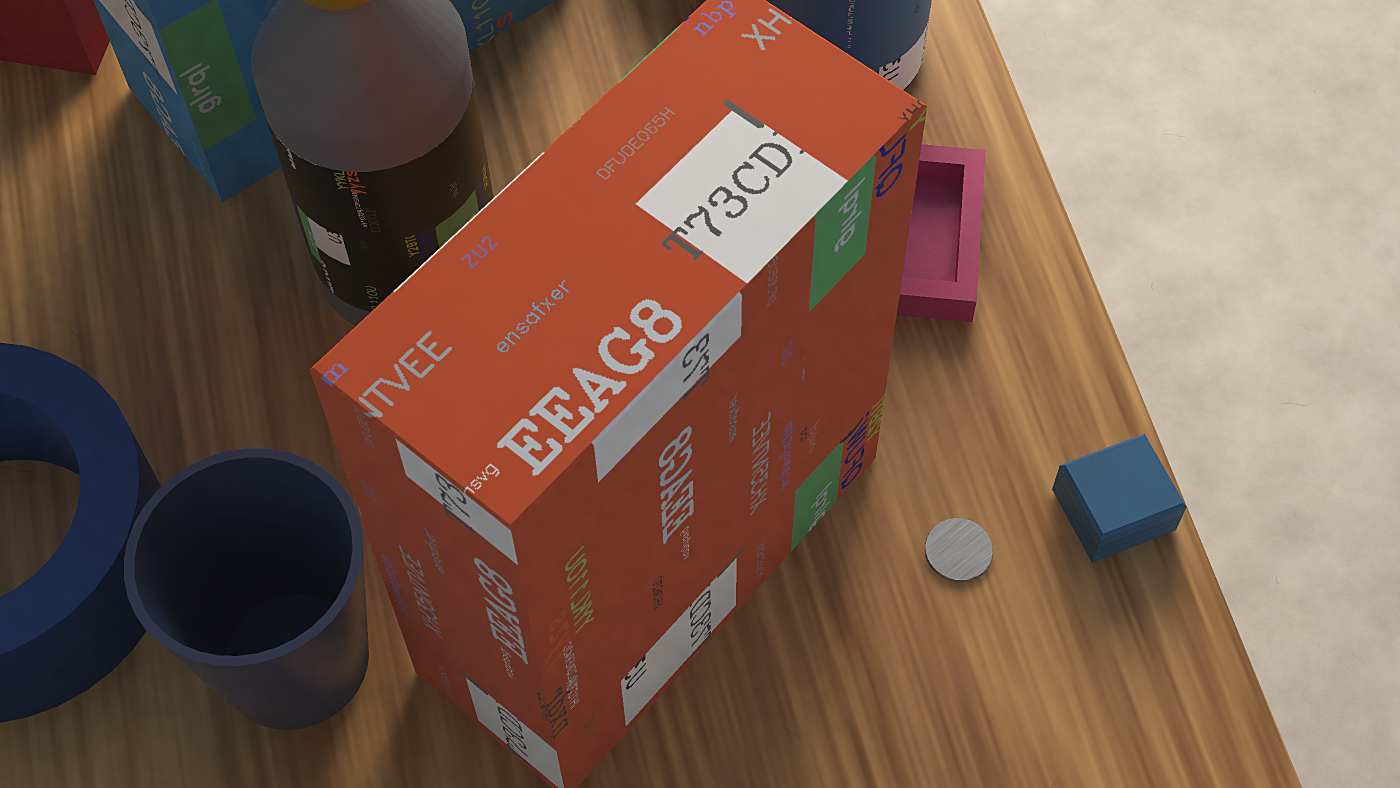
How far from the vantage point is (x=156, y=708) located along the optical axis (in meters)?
0.657

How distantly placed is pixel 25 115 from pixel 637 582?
34.6 centimetres

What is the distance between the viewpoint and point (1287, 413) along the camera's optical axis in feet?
4.919

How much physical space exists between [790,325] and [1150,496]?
183 millimetres

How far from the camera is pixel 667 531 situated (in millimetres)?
562

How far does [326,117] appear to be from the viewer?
617mm

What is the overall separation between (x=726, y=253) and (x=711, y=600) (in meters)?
0.167

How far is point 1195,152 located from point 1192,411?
0.230m

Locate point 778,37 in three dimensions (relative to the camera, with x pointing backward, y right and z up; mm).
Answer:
(-535, 20, 92)

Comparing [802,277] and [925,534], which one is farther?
[925,534]

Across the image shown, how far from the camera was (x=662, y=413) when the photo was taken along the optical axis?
19.80 inches

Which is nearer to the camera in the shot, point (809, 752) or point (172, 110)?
point (809, 752)

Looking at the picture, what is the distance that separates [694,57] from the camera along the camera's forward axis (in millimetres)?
532

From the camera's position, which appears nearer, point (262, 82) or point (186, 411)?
point (262, 82)

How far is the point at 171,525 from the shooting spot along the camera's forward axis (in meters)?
0.612

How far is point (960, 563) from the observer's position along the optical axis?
677 millimetres

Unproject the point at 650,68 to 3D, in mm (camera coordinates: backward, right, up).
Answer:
(-530, -13, 83)
